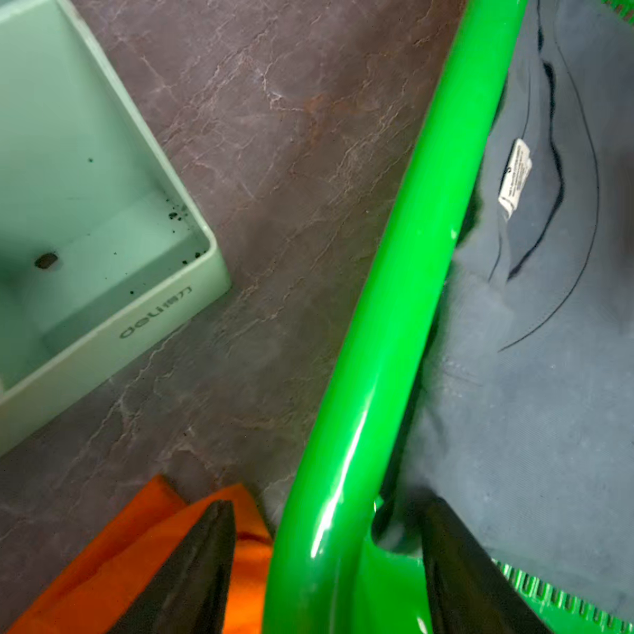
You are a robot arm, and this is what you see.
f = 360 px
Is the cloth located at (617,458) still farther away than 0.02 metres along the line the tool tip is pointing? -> yes
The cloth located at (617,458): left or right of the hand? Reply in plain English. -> Horizontally, the cloth located at (617,458) is offset from the gripper to the right.
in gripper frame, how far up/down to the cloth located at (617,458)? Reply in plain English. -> For the arm to point straight at the cloth located at (617,458), its up/down shift in the gripper's own frame is 0.020 metres down.
